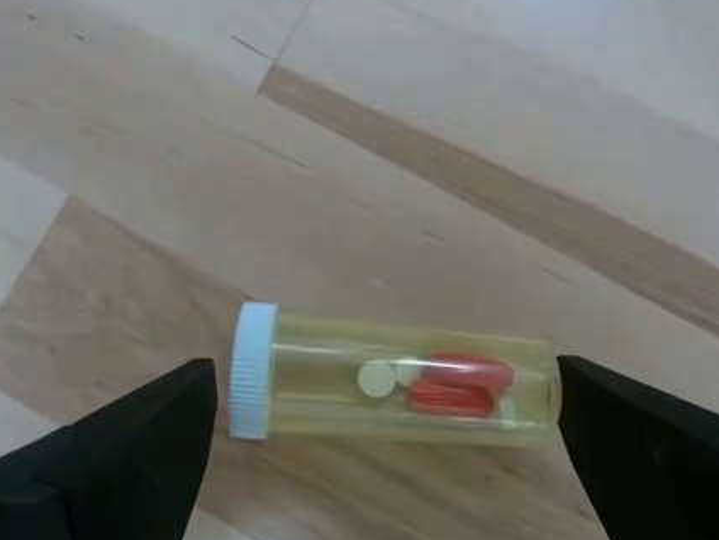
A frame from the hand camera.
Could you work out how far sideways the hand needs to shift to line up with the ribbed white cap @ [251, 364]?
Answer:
Left by 2.7 cm
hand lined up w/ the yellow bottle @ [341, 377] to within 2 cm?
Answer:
Yes
